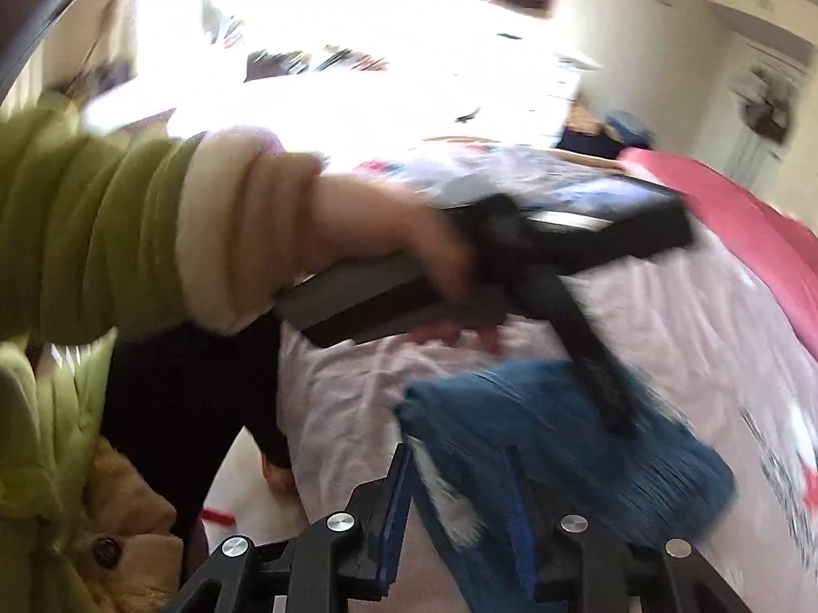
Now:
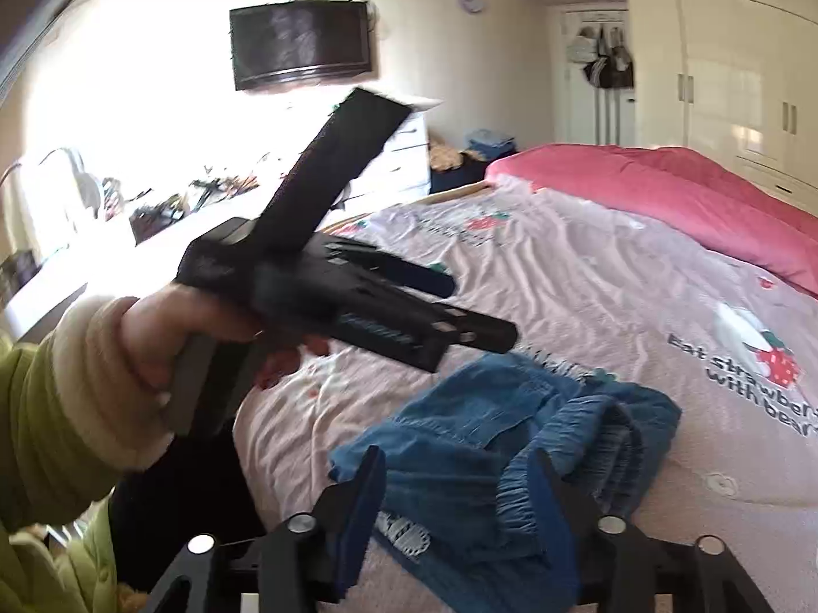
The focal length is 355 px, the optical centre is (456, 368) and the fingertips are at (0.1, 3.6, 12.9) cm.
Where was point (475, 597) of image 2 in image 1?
[505, 607]
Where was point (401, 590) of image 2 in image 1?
[420, 565]
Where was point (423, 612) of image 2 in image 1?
[433, 596]
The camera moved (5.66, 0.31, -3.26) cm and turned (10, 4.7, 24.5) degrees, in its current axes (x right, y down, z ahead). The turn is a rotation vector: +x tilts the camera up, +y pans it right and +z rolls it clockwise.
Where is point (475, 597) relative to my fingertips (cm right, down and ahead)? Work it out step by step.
In image 1: (505, 607)
Lens distortion: too large to triangulate
Depth ≈ 17.1 cm
Right of the camera ≈ 1.1 cm
Down from the camera ≈ 13.0 cm
From the fingertips = (right, down, depth) − fingertips = (1.1, 13.0, 17.1) − (0.1, 3.6, 12.9) = (1.0, 9.4, 4.2) cm
Would the fingertips close on that exact spot? no
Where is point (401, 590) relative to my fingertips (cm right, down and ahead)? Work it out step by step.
In image 1: (420, 565)
Lens distortion: too large to triangulate
Depth ≈ 19.4 cm
Right of the camera ≈ -3.5 cm
Down from the camera ≈ 14.3 cm
From the fingertips = (right, down, depth) − fingertips = (-3.5, 14.3, 19.4) − (0.1, 3.6, 12.9) = (-3.6, 10.7, 6.5) cm
Would the fingertips close on that exact spot? no
